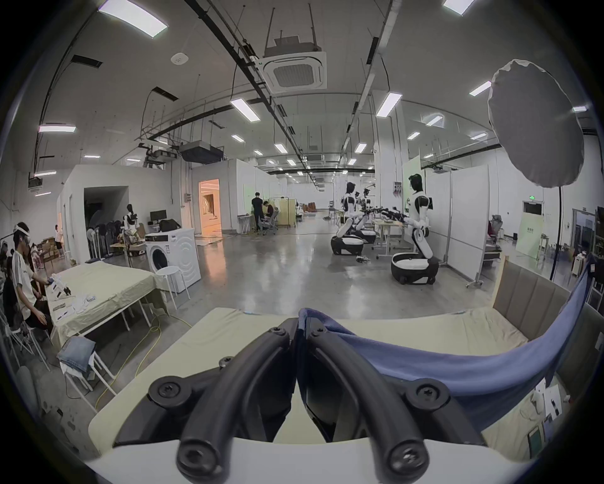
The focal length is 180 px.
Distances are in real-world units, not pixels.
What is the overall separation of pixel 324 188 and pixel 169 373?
8062mm

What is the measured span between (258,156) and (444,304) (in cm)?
913.3

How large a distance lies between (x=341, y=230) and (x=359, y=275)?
137.9cm

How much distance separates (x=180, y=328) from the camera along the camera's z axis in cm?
138.9

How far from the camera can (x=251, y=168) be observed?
25.029 feet

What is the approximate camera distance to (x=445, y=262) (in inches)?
107.86

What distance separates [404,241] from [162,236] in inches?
227.51

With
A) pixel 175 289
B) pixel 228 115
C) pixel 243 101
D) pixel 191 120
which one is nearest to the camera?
pixel 175 289

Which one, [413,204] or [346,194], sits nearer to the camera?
[413,204]

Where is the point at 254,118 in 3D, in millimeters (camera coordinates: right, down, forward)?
(-1227, -3216, 3779)

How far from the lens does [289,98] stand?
17.353ft

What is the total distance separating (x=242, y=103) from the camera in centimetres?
294.4

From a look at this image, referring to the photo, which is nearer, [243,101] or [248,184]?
[243,101]

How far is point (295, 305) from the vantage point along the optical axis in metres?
1.969

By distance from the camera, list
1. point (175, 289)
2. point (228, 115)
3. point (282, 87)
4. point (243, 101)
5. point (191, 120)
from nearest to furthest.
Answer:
point (175, 289), point (282, 87), point (243, 101), point (191, 120), point (228, 115)

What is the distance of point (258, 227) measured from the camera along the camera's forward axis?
7.158 meters

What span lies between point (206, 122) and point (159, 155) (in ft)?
8.801

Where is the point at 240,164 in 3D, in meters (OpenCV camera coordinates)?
(-2.595, -3.299, 6.730)

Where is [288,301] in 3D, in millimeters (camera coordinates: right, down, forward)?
(-168, 698, 2065)

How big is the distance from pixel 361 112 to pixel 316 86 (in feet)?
13.845

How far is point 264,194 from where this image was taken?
8.158 metres

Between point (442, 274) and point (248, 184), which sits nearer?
point (442, 274)

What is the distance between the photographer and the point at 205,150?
5.297 m
